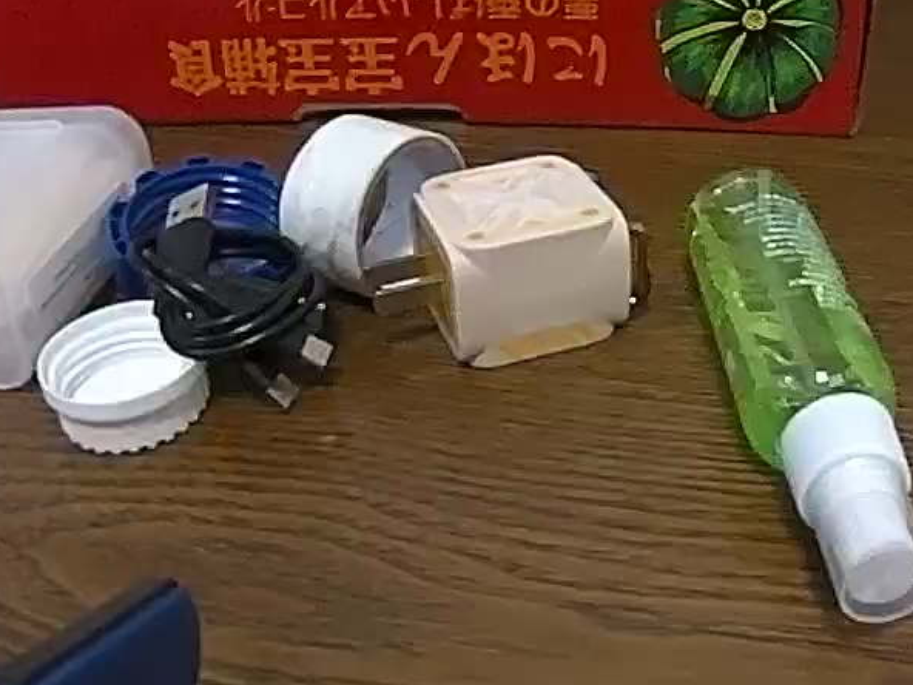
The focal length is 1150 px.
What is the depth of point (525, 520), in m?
0.22
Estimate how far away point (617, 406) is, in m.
0.25
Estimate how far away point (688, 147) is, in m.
0.36
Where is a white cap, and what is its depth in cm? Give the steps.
Location: (844, 462)
Opposite edges: (811, 527), (909, 490)
Size in the image = √((909 - 811)² + (527 - 490)²) = 105 px
True size ≈ 1.8 cm
Depth = focal length × true size / size in the image = 1150 × 1.8 / 105 = 19.7 cm
